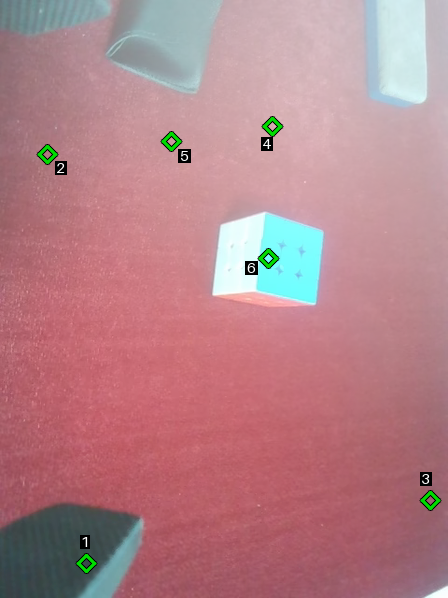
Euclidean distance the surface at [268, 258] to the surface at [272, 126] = 14cm
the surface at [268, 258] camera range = 38cm
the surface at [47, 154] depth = 36cm
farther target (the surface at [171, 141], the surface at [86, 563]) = The surface at [171, 141]
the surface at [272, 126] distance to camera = 46cm
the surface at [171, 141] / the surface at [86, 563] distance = 35cm
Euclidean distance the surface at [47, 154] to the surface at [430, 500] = 47cm
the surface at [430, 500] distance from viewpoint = 56cm
